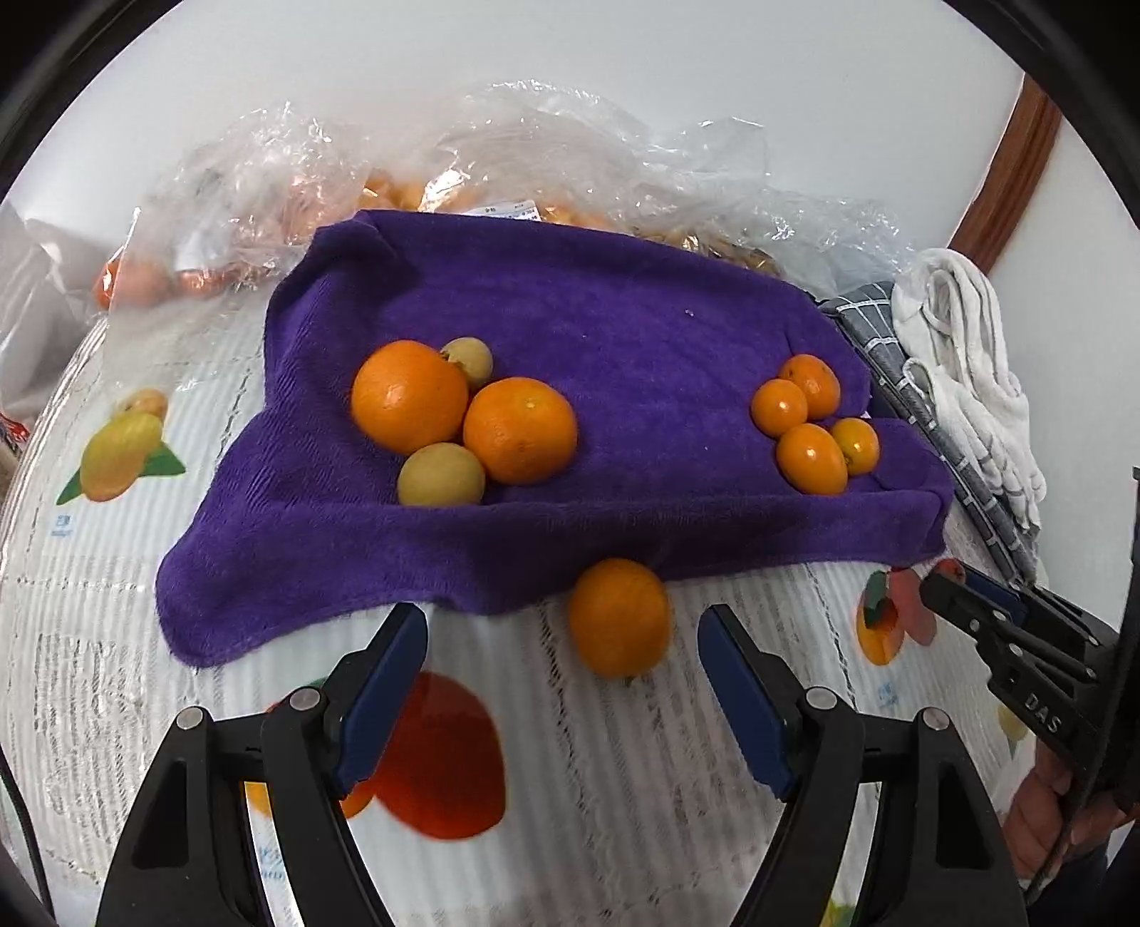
What gripper opening do I need for the loose orange? Answer: It's about 3 centimeters across.
What depth would a depth sensor at the camera report for the purple towel? Answer: Estimated at 24 centimeters.
How far is the desk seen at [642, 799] to the purple towel seen at [571, 307]? Answer: It comes to 24 centimeters.
Can you tell how far the desk is from the camera? Answer: About 11 centimeters.
